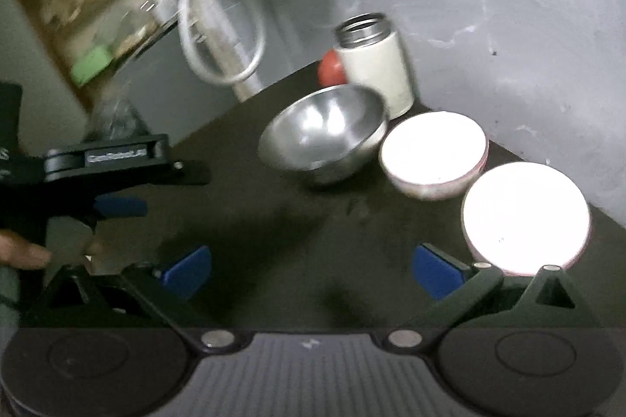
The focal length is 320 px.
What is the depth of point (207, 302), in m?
0.249
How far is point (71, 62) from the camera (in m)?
1.479
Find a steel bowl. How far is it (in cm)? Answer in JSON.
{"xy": [323, 132], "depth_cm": 32.2}
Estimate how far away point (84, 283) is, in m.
0.065
